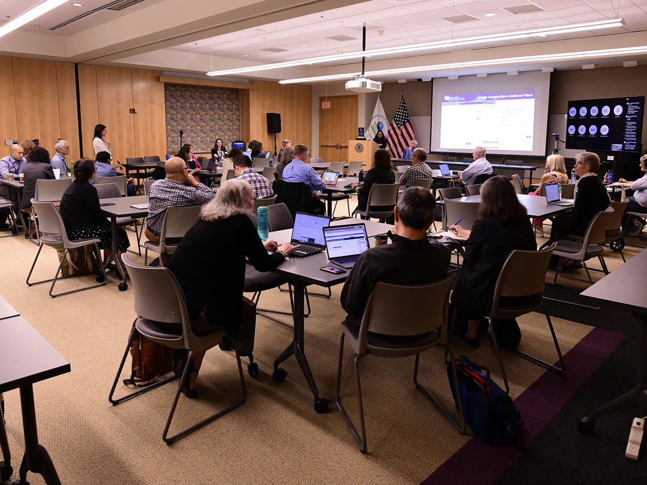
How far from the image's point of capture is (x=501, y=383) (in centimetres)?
305

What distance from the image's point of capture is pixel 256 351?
350 centimetres

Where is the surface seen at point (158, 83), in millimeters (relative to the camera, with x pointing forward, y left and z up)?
(12636, 4261, 4103)

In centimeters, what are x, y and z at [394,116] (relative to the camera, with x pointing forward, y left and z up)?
(1430, -208, 368)

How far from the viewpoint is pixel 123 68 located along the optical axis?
12.0 m

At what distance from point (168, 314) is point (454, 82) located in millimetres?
12057

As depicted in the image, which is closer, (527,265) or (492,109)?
(527,265)

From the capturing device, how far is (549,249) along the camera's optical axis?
3.02m

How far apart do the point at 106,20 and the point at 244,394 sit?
8.60m

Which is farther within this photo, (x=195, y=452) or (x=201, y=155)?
(x=201, y=155)

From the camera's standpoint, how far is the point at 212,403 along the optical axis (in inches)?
111

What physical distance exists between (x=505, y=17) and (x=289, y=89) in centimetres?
849

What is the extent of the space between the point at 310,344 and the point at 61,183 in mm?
4320

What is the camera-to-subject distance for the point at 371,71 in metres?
12.7

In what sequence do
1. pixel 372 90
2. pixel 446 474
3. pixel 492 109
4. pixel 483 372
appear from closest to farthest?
pixel 446 474 → pixel 483 372 → pixel 372 90 → pixel 492 109

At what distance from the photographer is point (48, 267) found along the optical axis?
18.1ft

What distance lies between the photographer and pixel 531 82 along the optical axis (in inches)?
453

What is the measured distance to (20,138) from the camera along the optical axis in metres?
10.8

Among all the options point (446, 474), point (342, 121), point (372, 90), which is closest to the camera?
point (446, 474)

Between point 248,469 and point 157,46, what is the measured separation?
337 inches

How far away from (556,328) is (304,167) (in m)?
3.45

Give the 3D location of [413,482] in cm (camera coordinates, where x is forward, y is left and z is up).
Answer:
(220, -40, -108)

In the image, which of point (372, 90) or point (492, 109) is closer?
point (372, 90)
